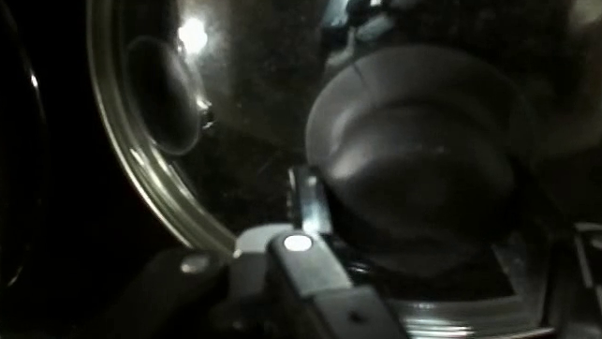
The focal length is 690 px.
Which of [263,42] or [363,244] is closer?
[363,244]

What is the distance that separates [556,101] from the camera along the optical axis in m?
0.199

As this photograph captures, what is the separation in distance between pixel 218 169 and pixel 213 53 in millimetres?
37

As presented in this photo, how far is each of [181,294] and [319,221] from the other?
0.040 metres

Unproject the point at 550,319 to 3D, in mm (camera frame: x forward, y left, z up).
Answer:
(140, -50, -30)

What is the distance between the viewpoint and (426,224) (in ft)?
0.493

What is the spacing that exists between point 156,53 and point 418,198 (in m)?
0.098

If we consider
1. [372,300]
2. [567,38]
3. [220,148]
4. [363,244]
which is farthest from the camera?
[220,148]

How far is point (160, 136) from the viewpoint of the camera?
0.215m

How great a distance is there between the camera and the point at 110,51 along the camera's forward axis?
0.654ft

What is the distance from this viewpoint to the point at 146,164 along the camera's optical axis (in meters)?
0.214

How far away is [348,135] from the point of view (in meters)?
0.156

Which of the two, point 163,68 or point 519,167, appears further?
point 163,68

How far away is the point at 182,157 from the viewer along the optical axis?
21.7 centimetres

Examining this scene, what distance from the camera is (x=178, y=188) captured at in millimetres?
218

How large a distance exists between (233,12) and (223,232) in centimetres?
7.0

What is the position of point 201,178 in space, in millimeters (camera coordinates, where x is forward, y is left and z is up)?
(218, 32, -3)
